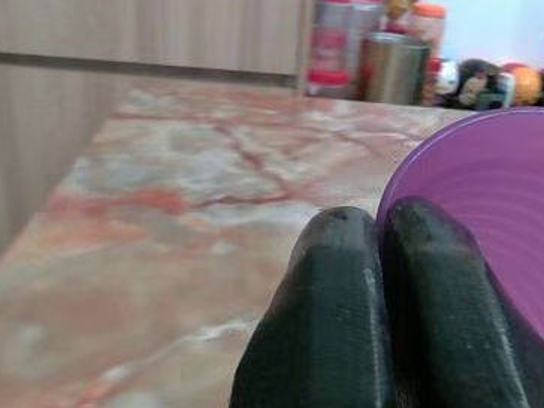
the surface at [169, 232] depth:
47 centimeters
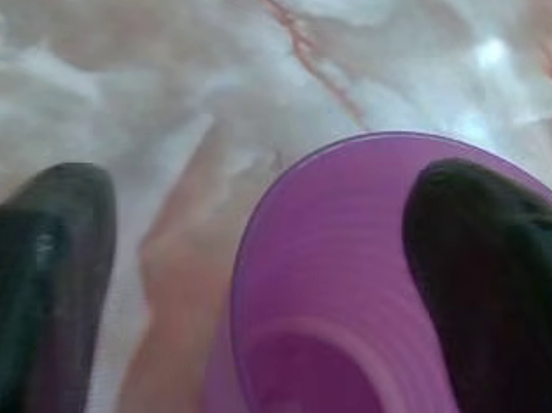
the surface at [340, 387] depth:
19 centimeters
